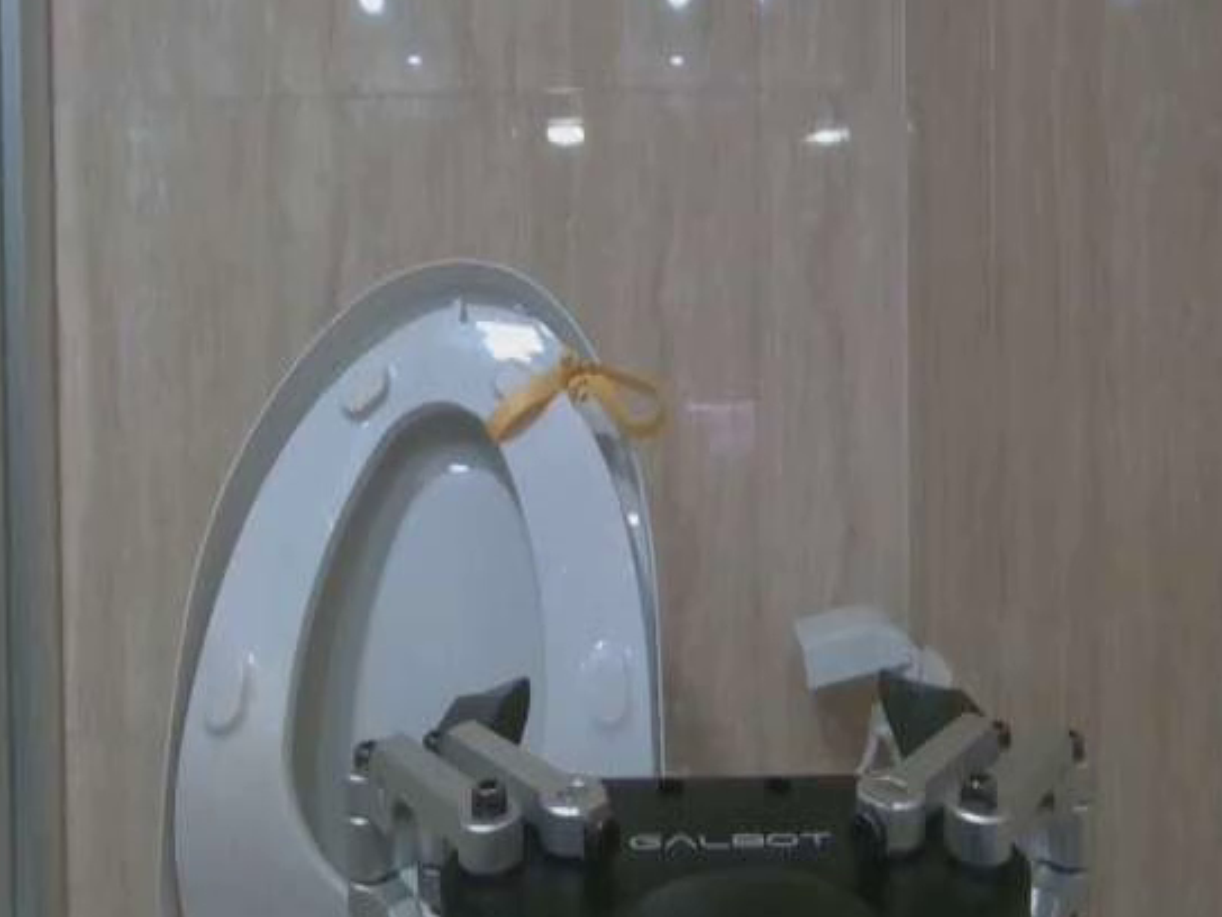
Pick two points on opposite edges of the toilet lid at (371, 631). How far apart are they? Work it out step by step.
Real span: about 38.8 cm
Endpoints: (185, 631), (657, 631)
Span in the image = 657 - 185 = 472 px
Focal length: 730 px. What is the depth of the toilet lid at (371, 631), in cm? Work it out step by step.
Distance = focal length * real span / span in the image = 730 * 38.8 / 472 = 60.0 cm
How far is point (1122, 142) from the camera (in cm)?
46.3
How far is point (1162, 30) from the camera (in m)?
0.426
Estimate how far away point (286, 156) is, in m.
0.910
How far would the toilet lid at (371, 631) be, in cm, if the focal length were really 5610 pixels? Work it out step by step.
Distance = focal length * real span / span in the image = 5610 * 38.8 / 472 = 461.2 cm
